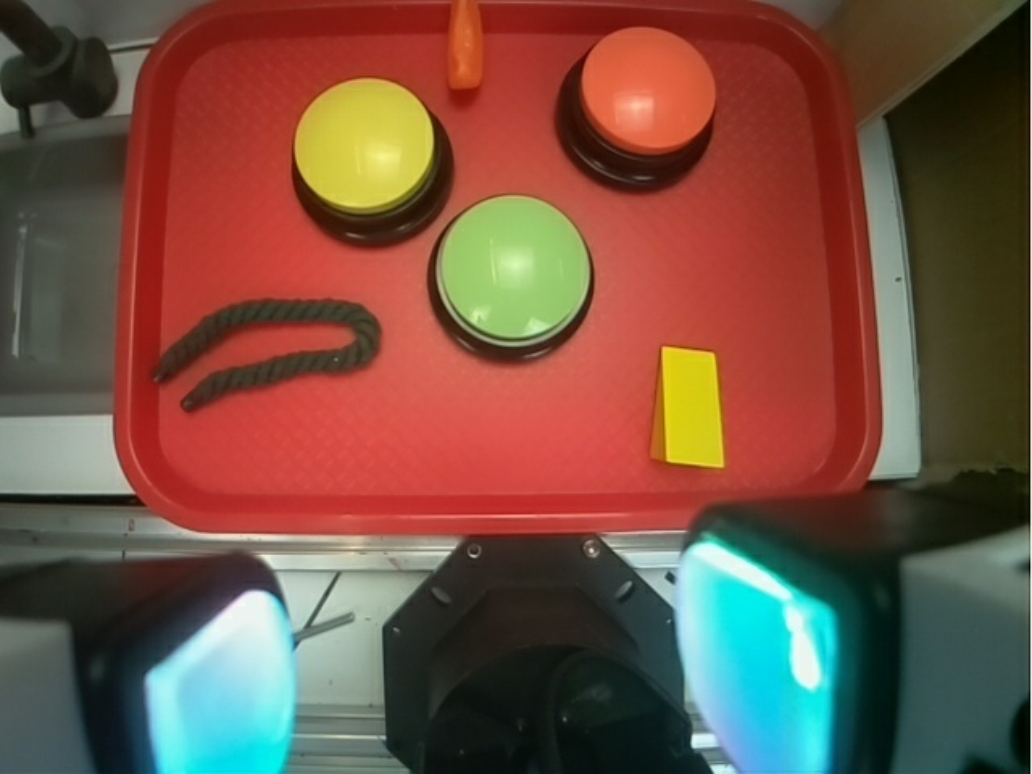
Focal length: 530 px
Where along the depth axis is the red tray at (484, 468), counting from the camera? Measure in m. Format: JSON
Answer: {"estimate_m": 0.285}
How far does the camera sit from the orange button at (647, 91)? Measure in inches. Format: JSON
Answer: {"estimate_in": 10.5}
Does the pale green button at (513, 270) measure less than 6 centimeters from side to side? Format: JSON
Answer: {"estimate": false}
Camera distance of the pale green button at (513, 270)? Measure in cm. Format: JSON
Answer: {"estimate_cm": 26.0}
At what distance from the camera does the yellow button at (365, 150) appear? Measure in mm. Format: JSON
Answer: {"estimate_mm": 260}
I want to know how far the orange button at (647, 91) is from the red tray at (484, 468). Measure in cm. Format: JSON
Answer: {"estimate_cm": 21.4}
